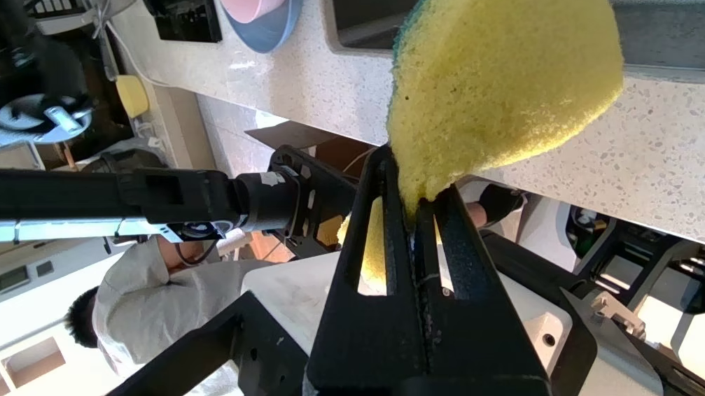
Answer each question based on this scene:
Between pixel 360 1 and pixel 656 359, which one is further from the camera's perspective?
pixel 360 1

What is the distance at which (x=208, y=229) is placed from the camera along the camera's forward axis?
0.585 metres

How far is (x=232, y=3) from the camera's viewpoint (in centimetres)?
51.7

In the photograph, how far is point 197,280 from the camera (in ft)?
4.075

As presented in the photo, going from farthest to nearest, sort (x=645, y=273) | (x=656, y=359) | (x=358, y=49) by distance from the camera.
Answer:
(x=645, y=273)
(x=358, y=49)
(x=656, y=359)

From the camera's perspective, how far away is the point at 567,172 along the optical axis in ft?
1.050

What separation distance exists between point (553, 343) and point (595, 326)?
0.127 feet

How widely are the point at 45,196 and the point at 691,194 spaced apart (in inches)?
21.33

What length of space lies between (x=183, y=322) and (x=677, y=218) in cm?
112.4

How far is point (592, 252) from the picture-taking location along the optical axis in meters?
0.891

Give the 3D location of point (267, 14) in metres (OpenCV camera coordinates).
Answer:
(-0.101, -0.218, 0.529)

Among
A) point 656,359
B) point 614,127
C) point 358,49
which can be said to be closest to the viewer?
point 614,127

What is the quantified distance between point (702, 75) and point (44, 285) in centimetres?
360.8

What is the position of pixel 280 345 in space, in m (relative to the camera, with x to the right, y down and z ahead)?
(-0.046, 0.094, 0.295)

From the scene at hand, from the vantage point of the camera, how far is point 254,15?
0.493 meters

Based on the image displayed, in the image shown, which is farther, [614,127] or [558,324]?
[558,324]

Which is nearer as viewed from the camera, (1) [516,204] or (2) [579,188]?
(2) [579,188]

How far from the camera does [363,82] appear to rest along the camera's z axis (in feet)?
1.534

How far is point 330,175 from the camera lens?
63.0 centimetres

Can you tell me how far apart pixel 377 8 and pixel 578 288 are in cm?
38.8

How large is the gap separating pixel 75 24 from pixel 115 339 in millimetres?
804

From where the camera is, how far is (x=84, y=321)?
4.718ft

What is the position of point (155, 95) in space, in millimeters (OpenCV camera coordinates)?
(-520, -272, 1195)
